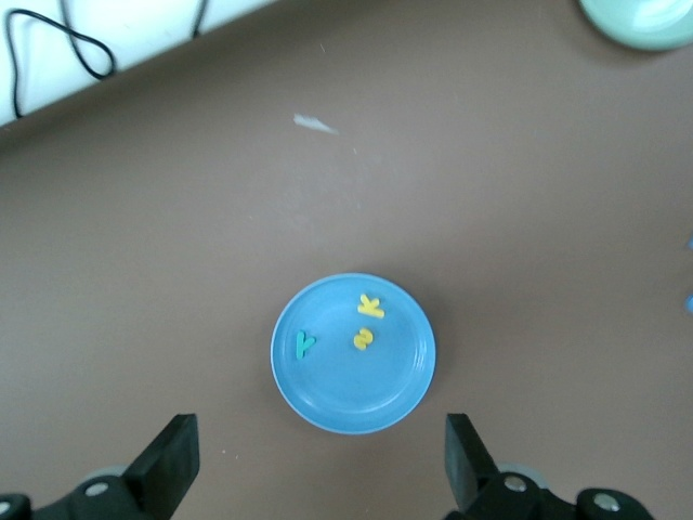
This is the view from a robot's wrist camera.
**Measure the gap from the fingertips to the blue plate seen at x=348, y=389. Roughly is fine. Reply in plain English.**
Roughly 37 cm.

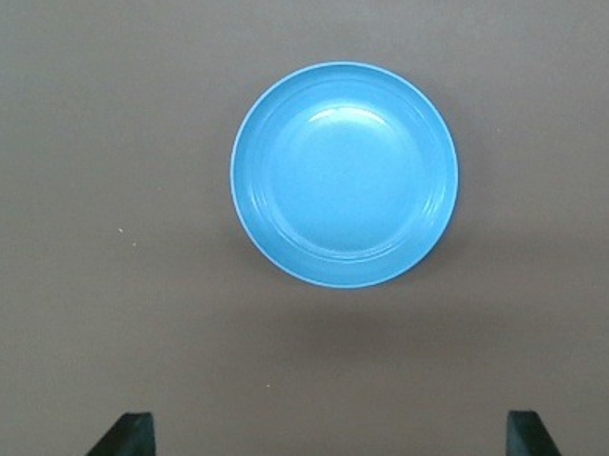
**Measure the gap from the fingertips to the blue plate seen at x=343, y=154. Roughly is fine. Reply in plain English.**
Roughly 39 cm.

